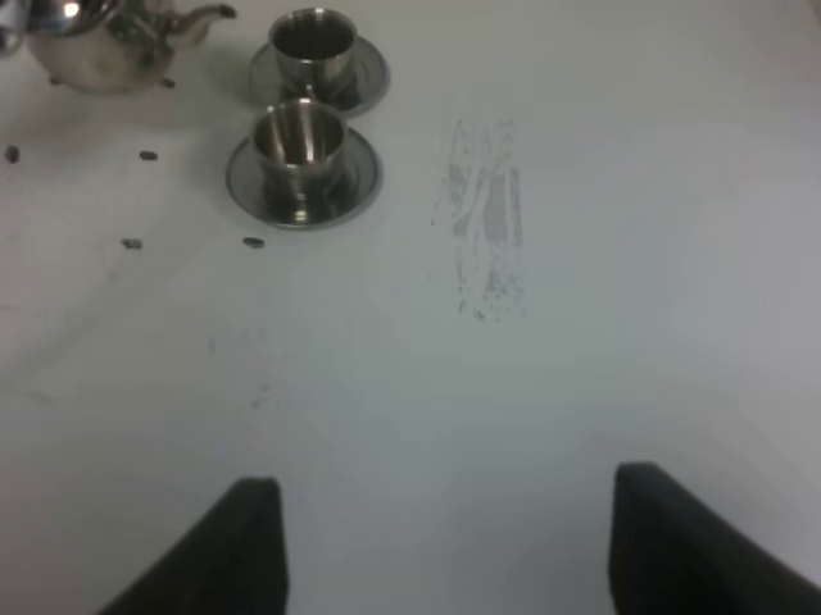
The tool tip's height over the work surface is 24.1 cm.
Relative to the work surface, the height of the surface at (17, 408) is 0.0 cm.
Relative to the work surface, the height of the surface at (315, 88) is 2.0 cm.
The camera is 35.5 cm above the work surface.
